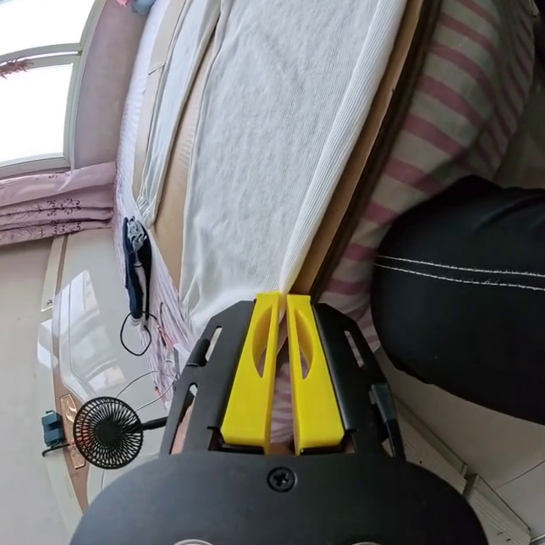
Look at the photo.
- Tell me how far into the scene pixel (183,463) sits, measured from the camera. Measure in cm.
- 4.5 centimeters
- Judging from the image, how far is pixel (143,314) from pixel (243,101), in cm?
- 89.7 centimeters
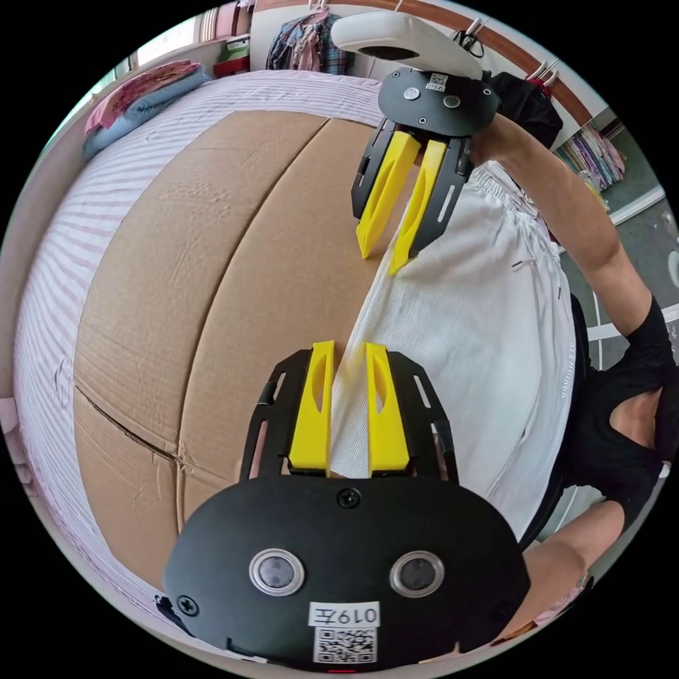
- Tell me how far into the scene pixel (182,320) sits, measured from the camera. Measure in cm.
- 19.9 centimeters
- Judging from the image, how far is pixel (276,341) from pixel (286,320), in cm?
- 2.7 centimeters
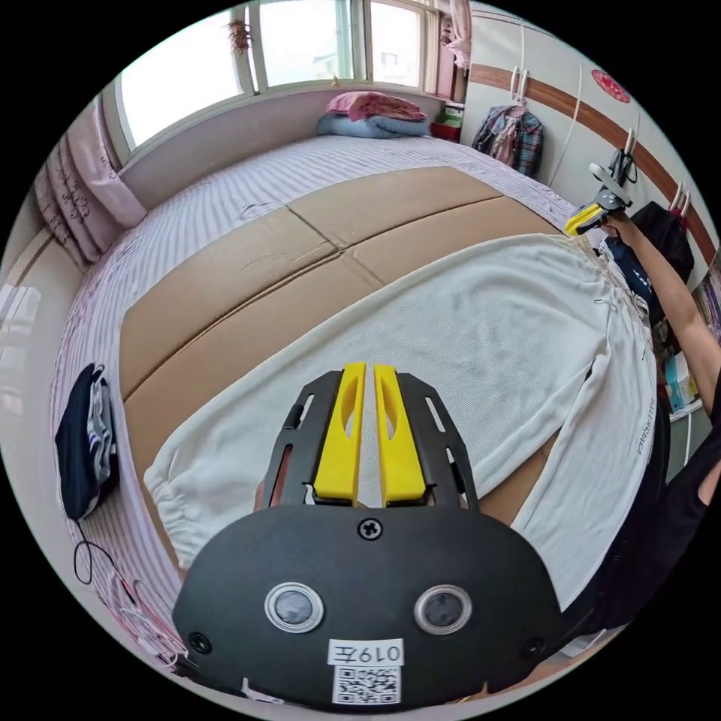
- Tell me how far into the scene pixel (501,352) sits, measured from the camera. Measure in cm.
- 26.2 centimeters
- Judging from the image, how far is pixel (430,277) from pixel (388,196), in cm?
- 32.4 centimeters
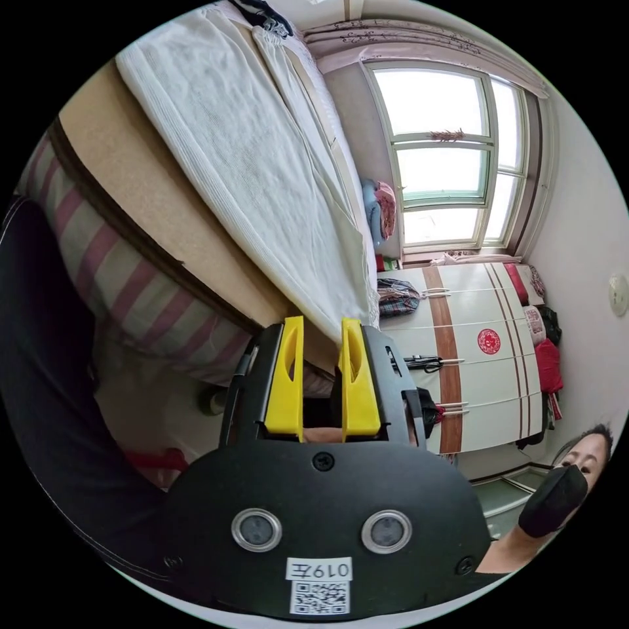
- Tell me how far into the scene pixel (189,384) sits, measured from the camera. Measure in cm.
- 70.9 centimeters
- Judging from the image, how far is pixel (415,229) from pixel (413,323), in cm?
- 175.0 centimeters
